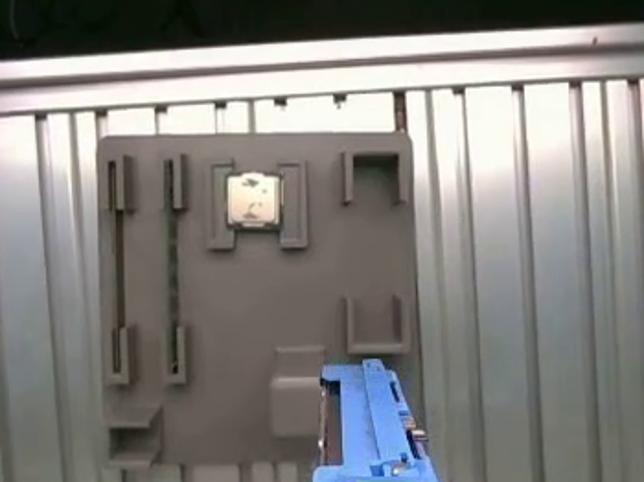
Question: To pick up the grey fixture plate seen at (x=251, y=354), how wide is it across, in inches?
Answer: About 8.0 in, judging by the image.

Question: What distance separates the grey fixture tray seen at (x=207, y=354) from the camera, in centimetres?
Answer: I'd say 48.0 cm.

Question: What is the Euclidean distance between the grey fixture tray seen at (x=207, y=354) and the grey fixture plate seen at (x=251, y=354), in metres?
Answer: Around 0.029 m.

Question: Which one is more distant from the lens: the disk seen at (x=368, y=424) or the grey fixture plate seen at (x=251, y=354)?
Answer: I think the grey fixture plate.

